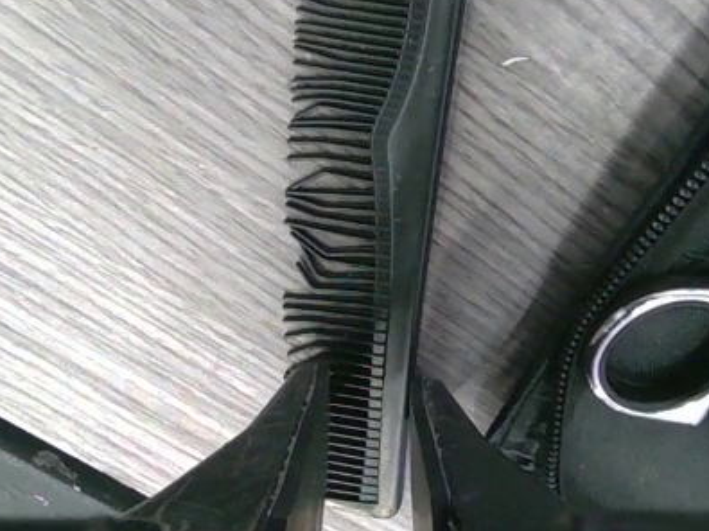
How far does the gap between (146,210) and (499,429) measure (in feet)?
0.246

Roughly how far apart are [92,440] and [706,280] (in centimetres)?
12.8

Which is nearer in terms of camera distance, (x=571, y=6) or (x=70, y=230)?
(x=571, y=6)

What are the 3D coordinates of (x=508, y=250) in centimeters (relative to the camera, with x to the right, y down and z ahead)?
(2.7, -0.3, 13.3)

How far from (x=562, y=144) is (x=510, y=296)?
3.0 centimetres

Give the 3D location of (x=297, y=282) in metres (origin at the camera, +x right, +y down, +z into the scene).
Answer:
(-0.010, 0.003, 0.141)

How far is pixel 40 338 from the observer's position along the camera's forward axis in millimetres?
156

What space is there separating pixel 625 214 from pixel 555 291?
0.018 m

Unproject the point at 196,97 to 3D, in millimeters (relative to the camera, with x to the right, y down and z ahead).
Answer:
(-25, -26, 126)

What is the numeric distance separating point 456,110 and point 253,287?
0.049 meters

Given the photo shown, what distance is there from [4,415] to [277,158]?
0.290 ft

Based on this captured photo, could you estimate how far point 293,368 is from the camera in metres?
0.147

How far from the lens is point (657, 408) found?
0.129 metres

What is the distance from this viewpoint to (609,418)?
0.444 feet

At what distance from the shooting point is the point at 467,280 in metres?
0.137

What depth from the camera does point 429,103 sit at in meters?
0.118

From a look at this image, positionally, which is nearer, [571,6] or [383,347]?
[571,6]

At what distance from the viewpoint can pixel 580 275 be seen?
134 mm

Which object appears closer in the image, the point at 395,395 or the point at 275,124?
the point at 275,124

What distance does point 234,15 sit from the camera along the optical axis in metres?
0.118

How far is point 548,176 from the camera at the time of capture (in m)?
0.125
